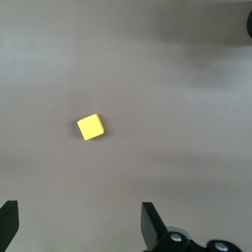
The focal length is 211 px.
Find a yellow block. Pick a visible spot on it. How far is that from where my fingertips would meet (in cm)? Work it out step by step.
Where the fingertips would meet: pixel (81, 207), depth ~ 16.4 cm
Yellow block: pixel (90, 126), depth ~ 49.8 cm
Forward = object depth - fingertip depth = 49.8 - 16.4 = 33.4 cm
Right of the fingertips ~ -0.1 cm
Down from the fingertips ~ -7.0 cm
Total distance = sqrt(forward**2 + right**2 + down**2) = sqrt(33.4**2 + (-0.1)**2 + (-7.0)**2) = 34.1 cm
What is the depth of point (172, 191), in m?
0.566
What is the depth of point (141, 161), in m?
0.557
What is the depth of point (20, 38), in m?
0.518
